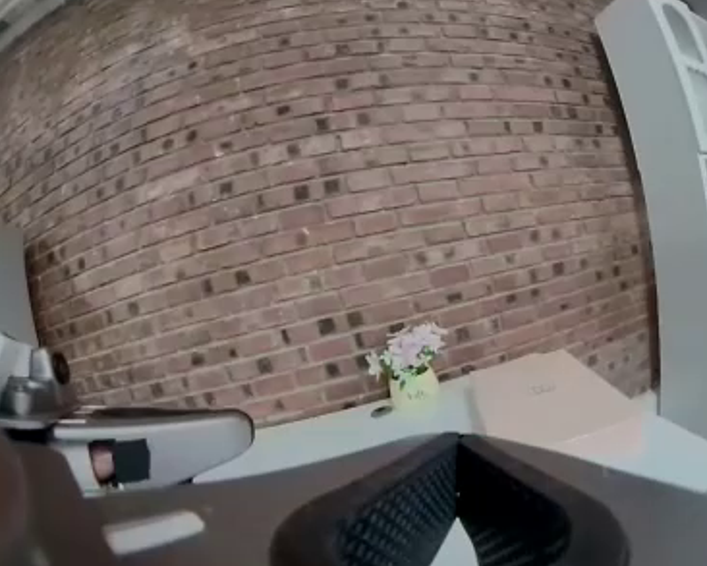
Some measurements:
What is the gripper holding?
The gripper isn't holding anything.

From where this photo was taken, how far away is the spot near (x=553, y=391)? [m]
0.408 m

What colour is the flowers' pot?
Pale yellow.

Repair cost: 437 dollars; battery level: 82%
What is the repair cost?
The repair cost is 437 dollars.

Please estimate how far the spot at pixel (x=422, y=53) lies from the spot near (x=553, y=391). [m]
0.958 m

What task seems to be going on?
No clear task; the empty gripper is over a table.

